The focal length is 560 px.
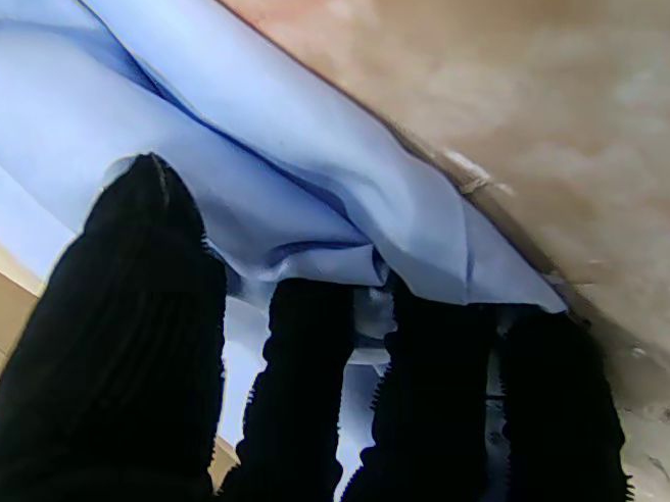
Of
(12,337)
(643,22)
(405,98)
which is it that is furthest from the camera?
(12,337)

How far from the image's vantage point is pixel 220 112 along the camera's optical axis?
0.12 m

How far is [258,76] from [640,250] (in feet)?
0.25

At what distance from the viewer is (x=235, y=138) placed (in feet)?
0.41

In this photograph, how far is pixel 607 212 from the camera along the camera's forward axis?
3.97 inches

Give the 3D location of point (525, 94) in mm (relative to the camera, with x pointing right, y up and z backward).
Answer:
(28, 24, -96)

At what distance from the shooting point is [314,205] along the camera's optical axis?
0.13m

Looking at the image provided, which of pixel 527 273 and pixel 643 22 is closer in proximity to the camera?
pixel 643 22

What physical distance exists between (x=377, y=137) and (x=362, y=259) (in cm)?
2.7

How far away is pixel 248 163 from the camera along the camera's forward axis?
12.6 centimetres

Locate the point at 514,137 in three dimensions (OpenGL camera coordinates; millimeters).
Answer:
(29, 19, -102)

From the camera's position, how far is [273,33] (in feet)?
0.39

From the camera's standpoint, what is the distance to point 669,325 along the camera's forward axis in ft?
0.35

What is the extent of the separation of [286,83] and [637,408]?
9.7 cm

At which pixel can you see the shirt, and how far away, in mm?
(135, 104), 126 mm

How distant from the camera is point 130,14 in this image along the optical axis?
0.12 meters

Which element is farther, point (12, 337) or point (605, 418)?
point (12, 337)

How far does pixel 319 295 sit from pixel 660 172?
0.07 m
